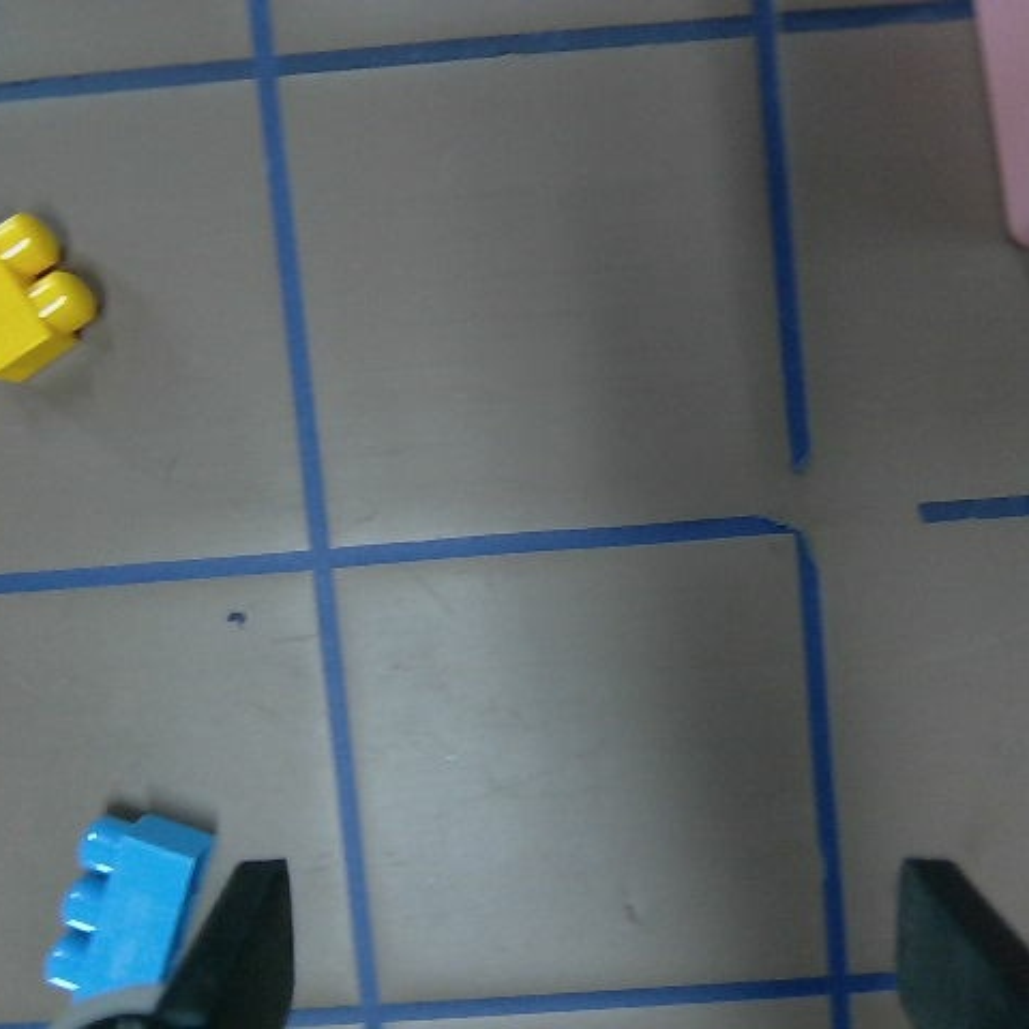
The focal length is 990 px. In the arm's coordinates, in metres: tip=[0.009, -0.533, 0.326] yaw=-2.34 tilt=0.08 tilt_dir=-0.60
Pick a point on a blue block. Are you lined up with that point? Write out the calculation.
Blue block: at (125, 910)
Going straight down, the gripper lands at: (564, 609)
Gap right in the image ≈ -0.218 m
Gap up in the image ≈ -0.143 m
Image right, in the arm's axes = (cos(yaw), sin(yaw)) = (cos(-2.34), sin(-2.34)) = (-0.696, -0.718)
Image up, in the arm's axes = (-sin(yaw), cos(yaw)) = (0.718, -0.696)
Move = gap right × image right + gap up × image up = -0.218 × (-0.696, -0.718) + (-0.143) × (0.718, -0.696) = (0.049, 0.256) m
Target = tip + move = (0.009, -0.533) + (0.049, 0.256) = (0.058, -0.277) m
Distance to move = √(0.049² + 0.256²) = 0.261 m
Lined up (within 0.02 m)? 0.261 ≥ 0.02, so no
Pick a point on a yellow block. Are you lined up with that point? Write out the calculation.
Yellow block: at (16, 320)
Going straight down, the gripper lands at: (564, 609)
Gap right in the image ≈ -0.252 m
Gap up in the image ≈ 0.143 m
Image right, in the arm's axes = (cos(yaw), sin(yaw)) = (cos(-2.34), sin(-2.34)) = (-0.696, -0.718)
Image up, in the arm's axes = (-sin(yaw), cos(yaw)) = (0.718, -0.696)
Move = gap right × image right + gap up × image up = -0.252 × (-0.696, -0.718) + 0.143 × (0.718, -0.696) = (0.278, 0.081) m
Target = tip + move = (0.009, -0.533) + (0.278, 0.081) = (0.287, -0.452) m
Distance to move = √(0.278² + 0.081²) = 0.290 m
Lined up (within 0.02 m)? 0.290 ≥ 0.02, so no
